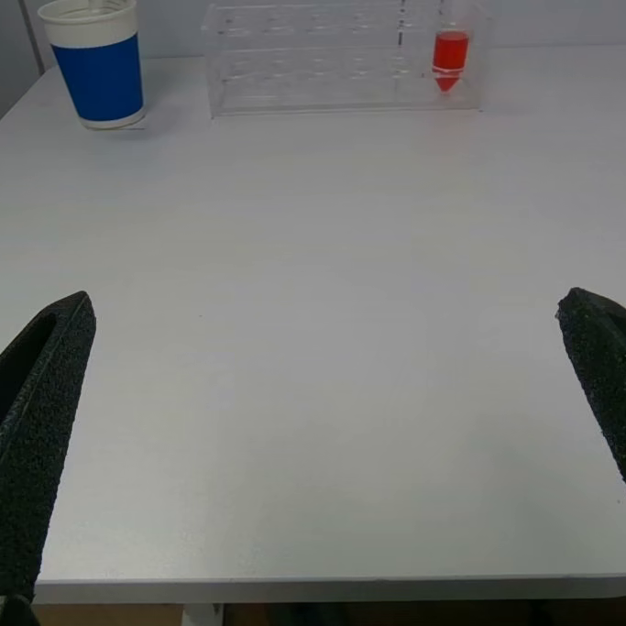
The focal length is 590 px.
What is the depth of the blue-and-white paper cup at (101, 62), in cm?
47.3
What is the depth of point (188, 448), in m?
0.256
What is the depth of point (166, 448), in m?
0.257
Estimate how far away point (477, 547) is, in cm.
21.6
